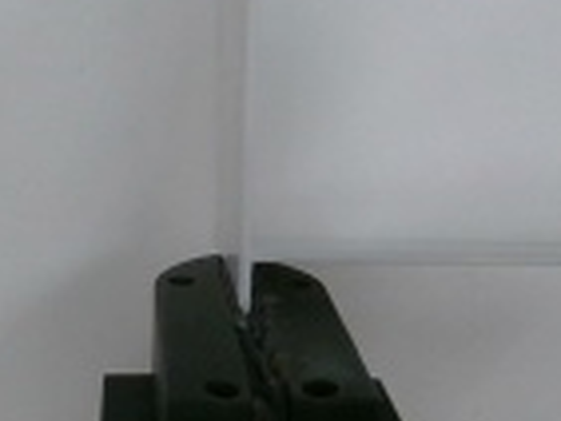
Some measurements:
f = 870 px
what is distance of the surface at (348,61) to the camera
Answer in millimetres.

Somewhere near 189 mm.

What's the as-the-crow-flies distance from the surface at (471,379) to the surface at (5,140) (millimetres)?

113 mm or so.

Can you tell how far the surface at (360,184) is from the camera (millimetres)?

188 mm or so.

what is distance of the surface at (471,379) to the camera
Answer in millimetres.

Roughly 191 mm from the viewpoint.

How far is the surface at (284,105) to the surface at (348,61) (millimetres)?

~16 mm

